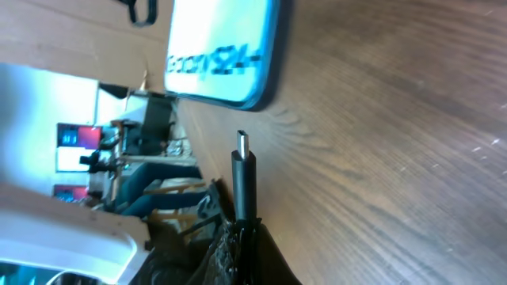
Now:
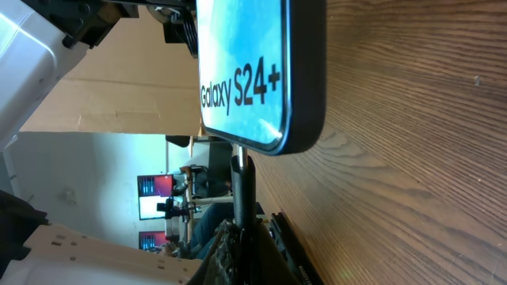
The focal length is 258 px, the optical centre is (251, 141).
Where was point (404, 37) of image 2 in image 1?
[369, 31]
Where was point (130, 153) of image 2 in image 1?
[49, 96]
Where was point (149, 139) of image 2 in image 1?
[76, 83]
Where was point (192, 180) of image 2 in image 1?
[124, 136]
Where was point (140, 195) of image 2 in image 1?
[59, 144]
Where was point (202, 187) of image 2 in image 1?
[134, 144]
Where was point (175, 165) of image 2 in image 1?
[104, 116]
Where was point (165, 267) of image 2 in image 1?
[97, 220]
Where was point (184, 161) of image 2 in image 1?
[116, 114]
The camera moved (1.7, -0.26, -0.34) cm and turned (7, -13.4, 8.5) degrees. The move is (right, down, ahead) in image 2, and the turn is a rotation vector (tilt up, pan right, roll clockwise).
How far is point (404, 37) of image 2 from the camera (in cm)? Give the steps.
Same point in image 1: (369, 31)
Lens distortion: small
With the camera's turn undone = (369, 31) rotated by (-7, 13.4, -8.5) degrees = (425, 32)
Disparity in x = 425 - 404 = 21 px
Pixels from centre = 425 - 251 = 174 px
Depth = (focal length * move right - pixels from centre * move ahead) / disparity = (258 * 1.7 - 174 * (-0.34)) / 21 = (438.6 - (-59.16)) / 21 = 497.76 / 21 = 23.7 cm
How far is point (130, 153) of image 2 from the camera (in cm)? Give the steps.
Same point in image 1: (49, 96)
Lens distortion: small
With the camera's turn undone = (49, 96) rotated by (-7, 13.4, -8.5) degrees = (132, 154)
Disparity in x = 132 - 130 = 2 px, too small to triangulate
Depth by eye ~ 340.1 cm
